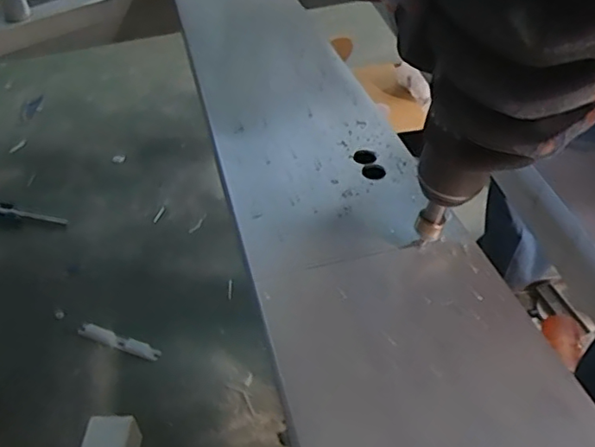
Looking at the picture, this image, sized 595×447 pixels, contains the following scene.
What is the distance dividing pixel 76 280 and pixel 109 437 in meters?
0.935

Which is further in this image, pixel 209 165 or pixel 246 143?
pixel 209 165

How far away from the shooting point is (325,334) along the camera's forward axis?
32.4 cm

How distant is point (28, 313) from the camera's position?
1107 mm

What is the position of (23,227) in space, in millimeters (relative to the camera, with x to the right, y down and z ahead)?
(-644, 10, 1287)

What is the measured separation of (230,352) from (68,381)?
12.25 inches

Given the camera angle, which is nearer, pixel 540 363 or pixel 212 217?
pixel 540 363

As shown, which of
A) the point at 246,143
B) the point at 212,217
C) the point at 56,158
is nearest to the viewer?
the point at 246,143

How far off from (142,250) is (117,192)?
0.236 meters

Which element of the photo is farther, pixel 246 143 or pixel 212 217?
pixel 212 217

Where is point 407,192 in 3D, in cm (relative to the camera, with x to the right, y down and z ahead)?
(8.1, -2.3, 41.2)

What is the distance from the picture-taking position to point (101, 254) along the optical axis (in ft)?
4.013

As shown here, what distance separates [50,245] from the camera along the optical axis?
1.243 m

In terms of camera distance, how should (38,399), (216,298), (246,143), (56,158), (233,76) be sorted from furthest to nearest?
1. (56,158)
2. (216,298)
3. (38,399)
4. (233,76)
5. (246,143)

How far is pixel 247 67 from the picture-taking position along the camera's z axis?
0.561m

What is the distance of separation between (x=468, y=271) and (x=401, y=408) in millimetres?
109

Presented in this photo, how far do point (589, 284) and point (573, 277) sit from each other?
0.016 meters

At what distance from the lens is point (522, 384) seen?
30.0 cm

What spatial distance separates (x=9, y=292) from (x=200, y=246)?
40.5 centimetres

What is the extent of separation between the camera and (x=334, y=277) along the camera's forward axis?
13.99 inches

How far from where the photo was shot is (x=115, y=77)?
171.6cm

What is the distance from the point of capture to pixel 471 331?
12.70 inches

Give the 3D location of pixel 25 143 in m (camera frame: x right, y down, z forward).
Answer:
(-0.772, -0.228, 1.546)
